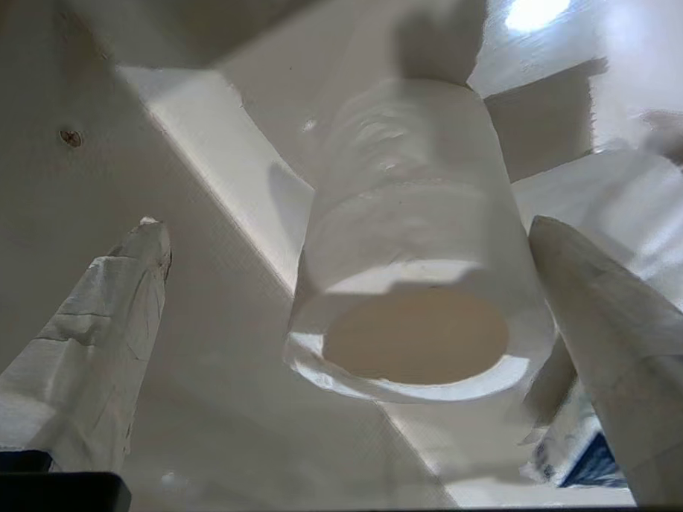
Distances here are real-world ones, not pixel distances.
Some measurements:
Measured point to point, the point at column 316, row 156 and the point at column 672, row 323 are 13.6 cm apart.
Comparing how far the point at column 51, row 153 and the point at column 419, row 57 are from the camera, the nearer is the point at column 51, row 153.
Checking the point at column 672, row 323 against the point at column 626, row 154, the one with less depth is the point at column 672, row 323.
The camera's distance to the point at column 33, row 45 comes out to 14.4 cm.
The point at column 162, row 210 and the point at column 33, row 45 are 6.6 cm apart.
Straight-line distance, the point at column 419, row 57 to the point at column 626, row 154: 8.6 cm.
The camera depth at the point at column 162, row 210 is 17.6 cm.
